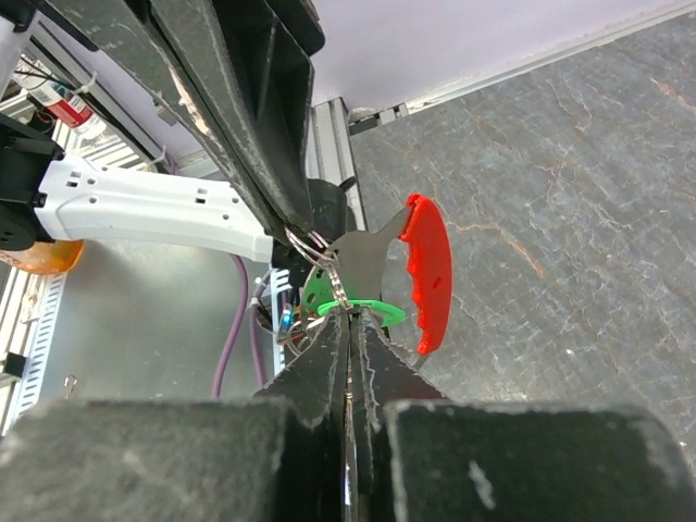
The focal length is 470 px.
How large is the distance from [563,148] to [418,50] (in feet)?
0.825

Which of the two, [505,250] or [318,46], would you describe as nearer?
[318,46]

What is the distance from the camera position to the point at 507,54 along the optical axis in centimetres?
65.9

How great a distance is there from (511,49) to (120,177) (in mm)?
543

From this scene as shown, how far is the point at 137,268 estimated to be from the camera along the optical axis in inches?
26.22

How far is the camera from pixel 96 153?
0.840 m

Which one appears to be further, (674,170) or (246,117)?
(674,170)

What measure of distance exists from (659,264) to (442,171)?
252mm

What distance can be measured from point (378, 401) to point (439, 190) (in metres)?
0.505

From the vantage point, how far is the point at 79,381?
598 mm

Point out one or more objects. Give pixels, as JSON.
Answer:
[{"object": "thin silvery wire-loop keyring", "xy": [313, 244]}]

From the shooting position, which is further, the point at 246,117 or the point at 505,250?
the point at 505,250

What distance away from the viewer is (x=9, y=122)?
1.287 feet

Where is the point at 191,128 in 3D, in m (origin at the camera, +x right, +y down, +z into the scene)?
(-0.048, -0.041, 0.145)

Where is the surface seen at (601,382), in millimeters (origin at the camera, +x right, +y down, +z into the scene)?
(219, 105, 399)

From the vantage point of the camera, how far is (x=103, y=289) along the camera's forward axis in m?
0.666

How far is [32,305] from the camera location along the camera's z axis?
2.293 ft

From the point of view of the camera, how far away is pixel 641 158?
49.0 cm
